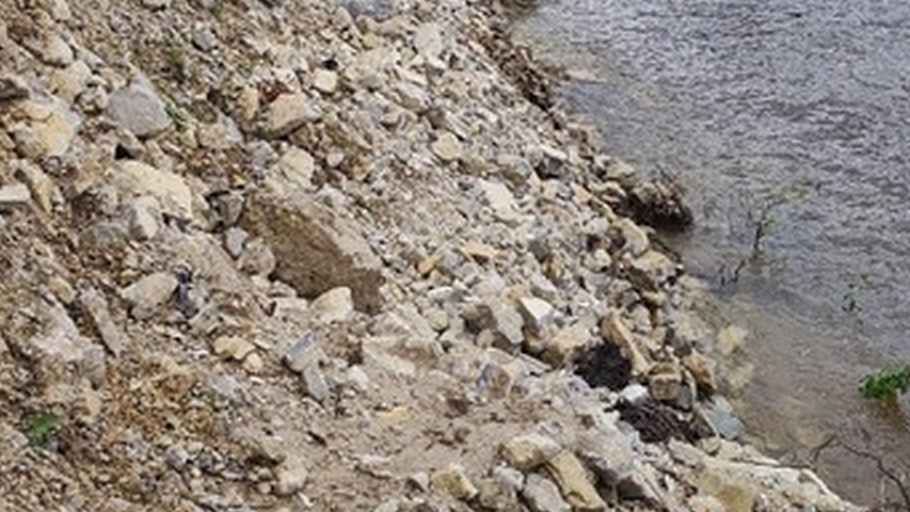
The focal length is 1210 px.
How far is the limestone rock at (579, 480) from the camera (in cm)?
543.8
